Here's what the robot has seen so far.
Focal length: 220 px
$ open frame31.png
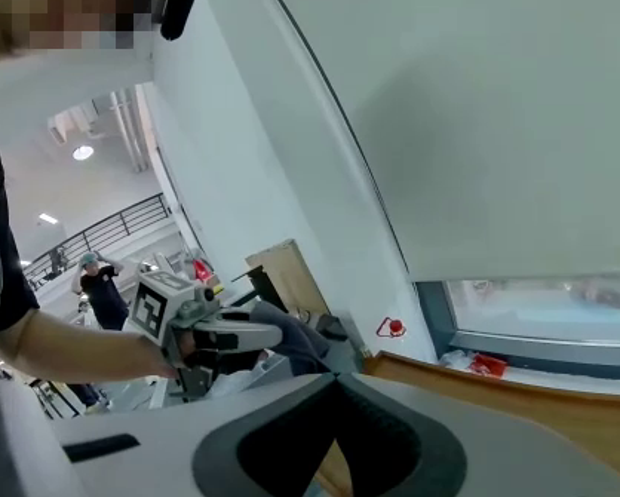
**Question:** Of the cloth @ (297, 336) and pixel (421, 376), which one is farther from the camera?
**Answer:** pixel (421, 376)

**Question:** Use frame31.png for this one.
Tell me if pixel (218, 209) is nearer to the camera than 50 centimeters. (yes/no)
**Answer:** no

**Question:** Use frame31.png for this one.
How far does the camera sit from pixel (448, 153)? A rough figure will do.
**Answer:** around 38 centimeters

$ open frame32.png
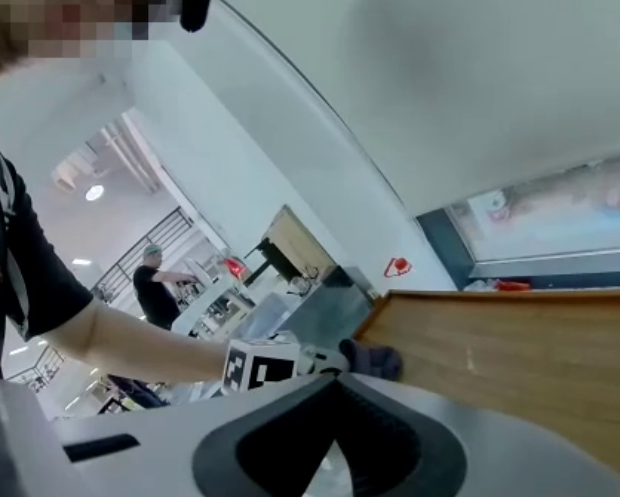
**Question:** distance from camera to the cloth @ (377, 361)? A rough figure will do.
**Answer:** around 31 centimeters

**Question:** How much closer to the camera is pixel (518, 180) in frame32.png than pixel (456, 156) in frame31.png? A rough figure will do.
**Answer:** 7 centimeters

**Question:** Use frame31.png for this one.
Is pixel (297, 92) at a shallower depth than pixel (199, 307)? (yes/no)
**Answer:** no

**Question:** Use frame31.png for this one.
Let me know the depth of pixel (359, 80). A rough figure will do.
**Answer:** around 47 centimeters

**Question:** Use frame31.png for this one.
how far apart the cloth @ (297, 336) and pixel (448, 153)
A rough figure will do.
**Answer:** around 44 centimeters

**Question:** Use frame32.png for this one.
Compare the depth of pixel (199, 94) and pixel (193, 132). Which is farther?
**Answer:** pixel (193, 132)

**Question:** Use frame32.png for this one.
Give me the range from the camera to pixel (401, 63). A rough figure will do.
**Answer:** around 34 centimeters

